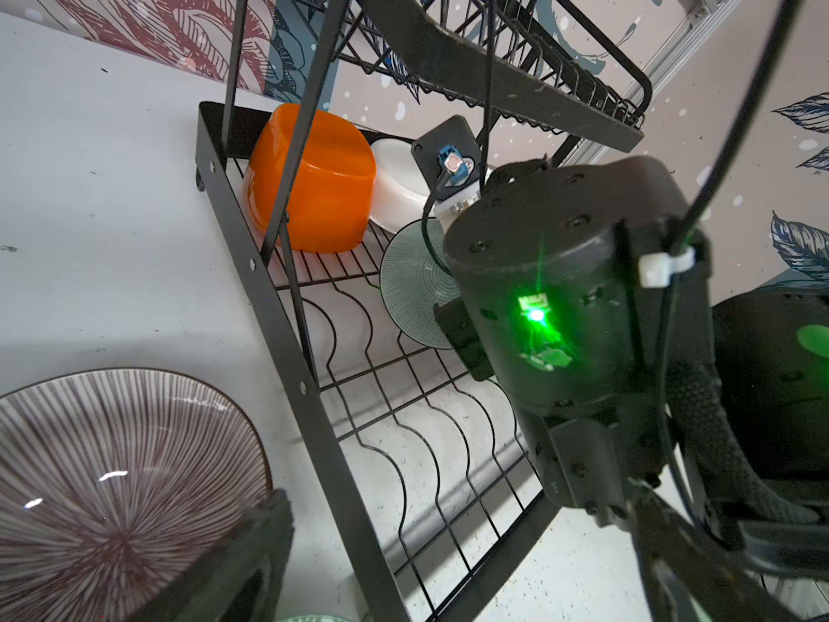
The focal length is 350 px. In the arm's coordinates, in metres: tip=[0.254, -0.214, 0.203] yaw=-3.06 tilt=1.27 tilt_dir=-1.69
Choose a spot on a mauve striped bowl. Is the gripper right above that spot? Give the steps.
Mauve striped bowl: at (88, 484)
Going straight down, the gripper lands at: (290, 588)
Gap right in the image ~ -0.106 m
Gap up in the image ~ 0.026 m
Image right, in the arm's axes = (cos(yaw), sin(yaw)) = (cos(-3.06), sin(-3.06)) = (-0.997, -0.082)
Image up, in the arm's axes = (-sin(yaw), cos(yaw)) = (0.082, -0.997)
Move = gap right * image right + gap up * image up = -0.106 * (-0.997, -0.082) + 0.026 * (0.082, -0.997) = (0.108, -0.017) m
New position = tip + move = (0.254, -0.214) + (0.108, -0.017) = (0.362, -0.231) m
Distance to move = sqrt(0.108**2 + (-0.017)**2) = 0.109 m
Lined up (within 0.02 m)? 0.109 >= 0.02, so no
